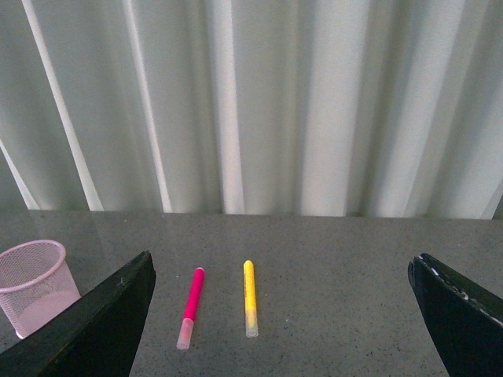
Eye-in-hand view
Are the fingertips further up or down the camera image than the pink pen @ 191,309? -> Up.
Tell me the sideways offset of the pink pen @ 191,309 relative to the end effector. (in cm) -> 9 centimetres left.
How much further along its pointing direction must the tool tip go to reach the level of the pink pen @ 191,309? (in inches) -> 8 inches.
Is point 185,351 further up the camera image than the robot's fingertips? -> No.
